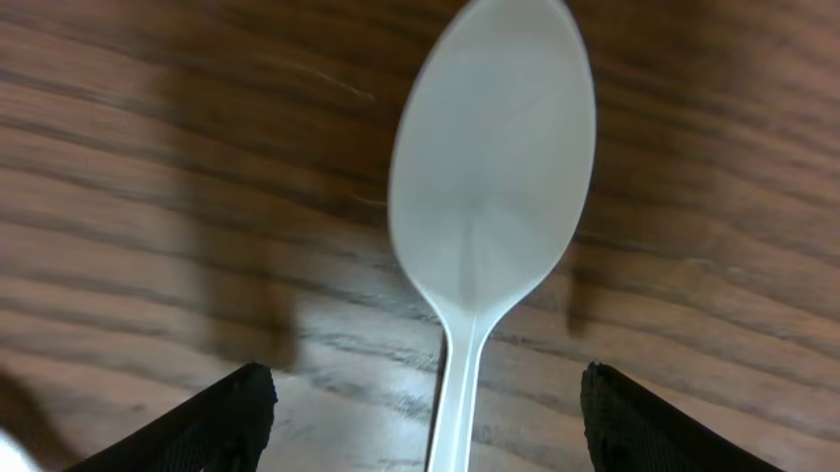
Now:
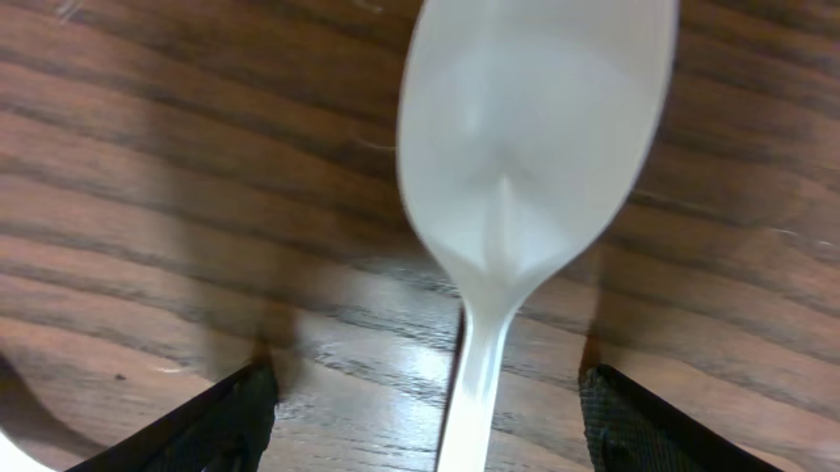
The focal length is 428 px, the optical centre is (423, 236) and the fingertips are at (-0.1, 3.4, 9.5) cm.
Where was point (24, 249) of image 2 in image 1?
[61, 295]
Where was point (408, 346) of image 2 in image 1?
[398, 368]
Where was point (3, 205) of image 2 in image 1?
[46, 257]
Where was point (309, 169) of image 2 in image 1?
[311, 221]
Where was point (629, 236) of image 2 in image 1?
[579, 269]
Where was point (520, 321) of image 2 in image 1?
[493, 343]
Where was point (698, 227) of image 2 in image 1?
[634, 260]
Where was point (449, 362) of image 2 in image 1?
[434, 381]
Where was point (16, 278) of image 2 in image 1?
[50, 321]
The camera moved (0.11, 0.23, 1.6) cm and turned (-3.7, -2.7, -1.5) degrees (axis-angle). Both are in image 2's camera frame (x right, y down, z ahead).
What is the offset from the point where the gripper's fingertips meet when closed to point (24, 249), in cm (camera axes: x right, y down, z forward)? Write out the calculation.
In image 1: (61, 295)
Lens distortion: small
Corrected for the turn = (61, 295) rotated by (3.7, 2.7, 1.5) degrees = (95, 257)
Disparity in x = 95 − 24 = 71 px
Pixels from centre = 95 − 423 = -328 px
Depth = (focal length × move right − pixels from centre × move ahead) / disparity = (428 × 0.11 − (-328) × 1.6) / 71 = (47.08 − (-524.8)) / 71 = 571.88 / 71 = 8.1 cm
Right of the camera = (x − centre x) × depth / focal length = (24 − 423) × 8.1 / 428 = -7.6 cm
Down from the camera = (y − centre y) × depth / focal length = (249 − 236) × 8.1 / 428 = 0.2 cm
From the fingertips = (right, down, depth) − fingertips = (-7.6, 0.2, 8.1) − (-0.1, 3.4, 9.5) = (-7.5, -3.2, -1.4) cm
Between the fingers? no
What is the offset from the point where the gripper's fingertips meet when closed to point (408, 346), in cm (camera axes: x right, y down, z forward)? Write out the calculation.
In image 1: (398, 368)
Lens distortion: small
Corrected for the turn = (398, 368) rotated by (3.7, 2.7, 1.5) degrees = (415, 338)
Disparity in y = 338 − 346 = -8 px, too small to triangulate
Estimated depth ≈ 9.2 cm
Right of the camera = (x − centre x) × depth / focal length = (408 − 423) × 9.2 / 428 = -0.3 cm
Down from the camera = (y − centre y) × depth / focal length = (346 − 236) × 9.2 / 428 = 2.4 cm
From the fingertips = (right, down, depth) − fingertips = (-0.3, 2.4, 9.2) − (-0.1, 3.4, 9.5) = (-0.2, -1.0, -0.3) cm
Between the fingers? maybe
